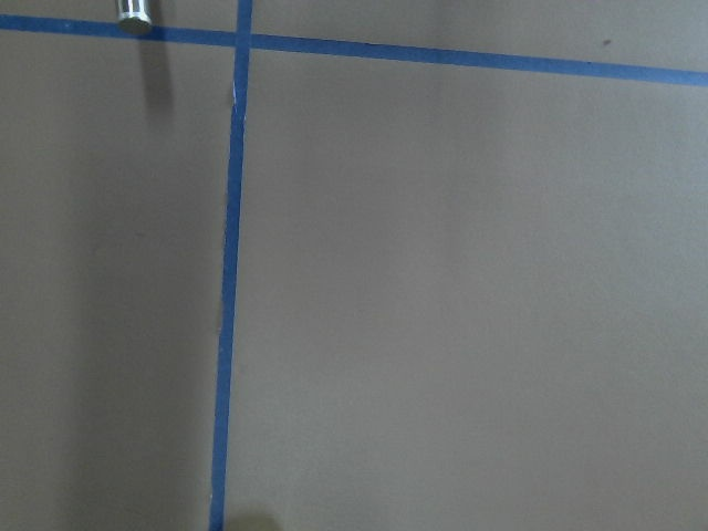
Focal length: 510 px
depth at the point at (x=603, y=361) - 0.384 m
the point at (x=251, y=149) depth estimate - 0.360 m
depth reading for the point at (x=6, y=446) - 0.354 m
